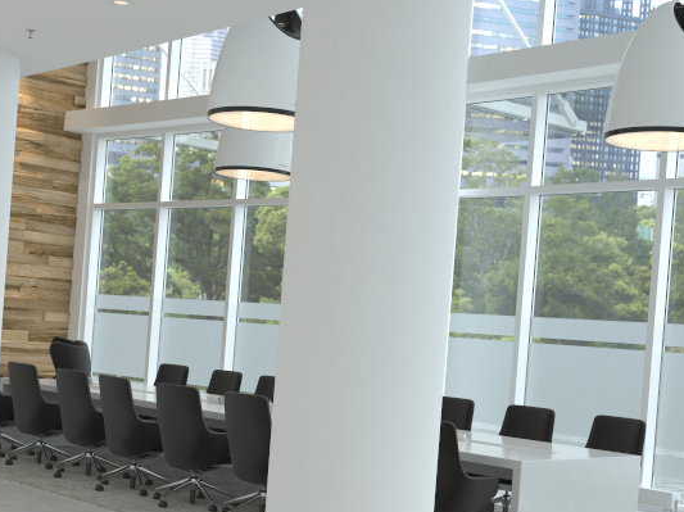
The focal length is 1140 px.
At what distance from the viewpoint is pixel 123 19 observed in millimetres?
6347

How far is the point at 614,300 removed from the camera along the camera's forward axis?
11.7 metres

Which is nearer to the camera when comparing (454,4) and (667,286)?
(454,4)

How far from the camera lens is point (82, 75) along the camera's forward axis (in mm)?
17892

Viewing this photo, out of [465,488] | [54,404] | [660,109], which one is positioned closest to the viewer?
[465,488]

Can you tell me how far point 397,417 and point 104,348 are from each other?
1386 cm

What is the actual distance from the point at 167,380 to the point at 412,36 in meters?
9.20

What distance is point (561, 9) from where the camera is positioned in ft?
41.4

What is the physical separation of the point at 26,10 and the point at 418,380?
341 cm

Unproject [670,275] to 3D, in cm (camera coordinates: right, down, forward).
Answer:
(321, 20, 1132)

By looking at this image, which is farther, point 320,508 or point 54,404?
point 54,404

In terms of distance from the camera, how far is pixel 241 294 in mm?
15649

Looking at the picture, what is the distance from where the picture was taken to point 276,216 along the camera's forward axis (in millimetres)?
15349

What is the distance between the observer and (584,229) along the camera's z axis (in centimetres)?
1209

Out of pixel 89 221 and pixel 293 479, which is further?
pixel 89 221

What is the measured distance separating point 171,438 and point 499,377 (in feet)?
16.1

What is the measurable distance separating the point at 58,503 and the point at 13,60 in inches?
133

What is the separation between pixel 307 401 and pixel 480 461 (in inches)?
138

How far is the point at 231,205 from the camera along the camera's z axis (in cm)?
1586

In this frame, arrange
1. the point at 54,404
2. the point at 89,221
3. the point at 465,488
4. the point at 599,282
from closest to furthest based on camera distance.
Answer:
the point at 465,488 → the point at 54,404 → the point at 599,282 → the point at 89,221

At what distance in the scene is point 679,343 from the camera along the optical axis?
36.6 ft

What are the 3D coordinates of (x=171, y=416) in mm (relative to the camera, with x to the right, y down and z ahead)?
(-1335, 1254, 8788)

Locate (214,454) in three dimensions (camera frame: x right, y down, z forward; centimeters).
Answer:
(-99, 155, 873)
